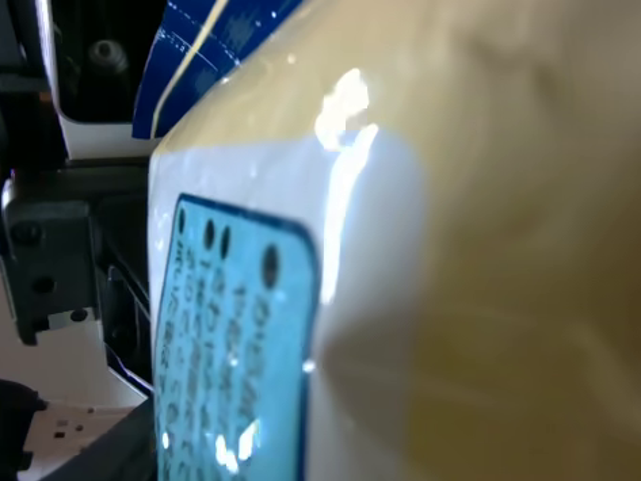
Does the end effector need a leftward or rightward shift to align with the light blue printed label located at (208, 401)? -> Left.
